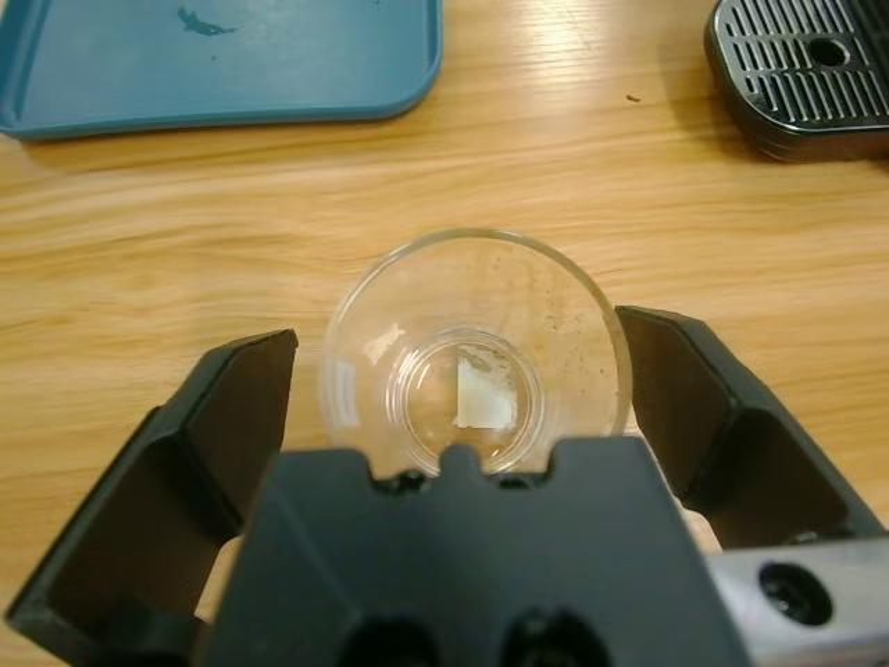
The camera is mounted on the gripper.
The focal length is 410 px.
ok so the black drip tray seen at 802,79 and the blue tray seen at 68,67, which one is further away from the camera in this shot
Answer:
The blue tray.
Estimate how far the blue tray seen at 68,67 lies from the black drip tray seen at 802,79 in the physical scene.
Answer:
36.4 centimeters.
